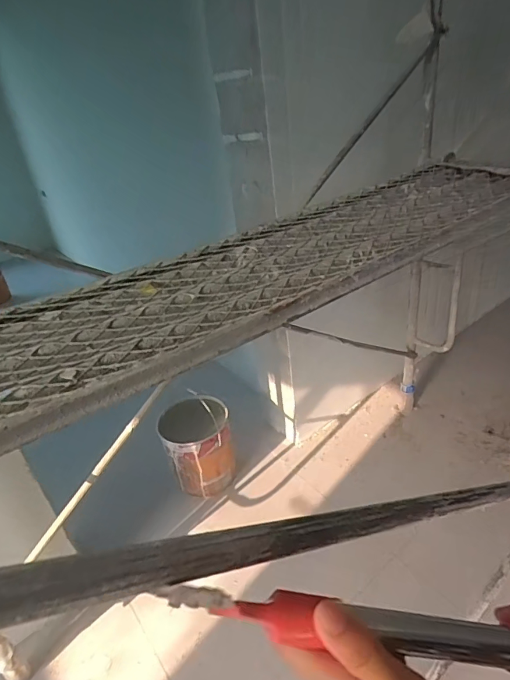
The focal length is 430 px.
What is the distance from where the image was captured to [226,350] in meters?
0.688

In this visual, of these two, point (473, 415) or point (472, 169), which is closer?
point (472, 169)

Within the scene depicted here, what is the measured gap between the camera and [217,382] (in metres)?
2.245

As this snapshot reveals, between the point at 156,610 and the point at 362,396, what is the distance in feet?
4.595

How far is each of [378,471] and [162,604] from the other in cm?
104.0

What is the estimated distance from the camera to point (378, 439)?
6.987 feet

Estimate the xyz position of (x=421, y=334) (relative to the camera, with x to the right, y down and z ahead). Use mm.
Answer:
(808, -27, 2081)

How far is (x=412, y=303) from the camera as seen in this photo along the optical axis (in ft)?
6.427

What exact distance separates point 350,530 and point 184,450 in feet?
4.915

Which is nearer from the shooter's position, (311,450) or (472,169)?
(472,169)

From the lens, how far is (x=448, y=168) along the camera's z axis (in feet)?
5.100

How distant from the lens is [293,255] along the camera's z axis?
985 mm

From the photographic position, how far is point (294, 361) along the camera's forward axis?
6.056 feet

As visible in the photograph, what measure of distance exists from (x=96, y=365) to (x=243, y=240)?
56.3 centimetres

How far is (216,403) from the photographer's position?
187.0 centimetres

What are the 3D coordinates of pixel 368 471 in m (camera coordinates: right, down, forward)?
(0.514, 0.596, 1.941)

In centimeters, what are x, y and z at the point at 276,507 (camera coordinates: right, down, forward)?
(8.6, 67.7, 173.1)

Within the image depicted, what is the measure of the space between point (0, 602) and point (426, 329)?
212.4 cm

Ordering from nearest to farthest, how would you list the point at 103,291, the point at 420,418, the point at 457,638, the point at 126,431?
the point at 457,638, the point at 103,291, the point at 126,431, the point at 420,418

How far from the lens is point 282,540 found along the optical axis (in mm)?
261

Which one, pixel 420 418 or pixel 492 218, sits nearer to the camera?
pixel 492 218

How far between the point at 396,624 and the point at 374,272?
0.717m

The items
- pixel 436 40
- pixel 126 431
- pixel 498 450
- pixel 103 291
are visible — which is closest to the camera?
pixel 103 291
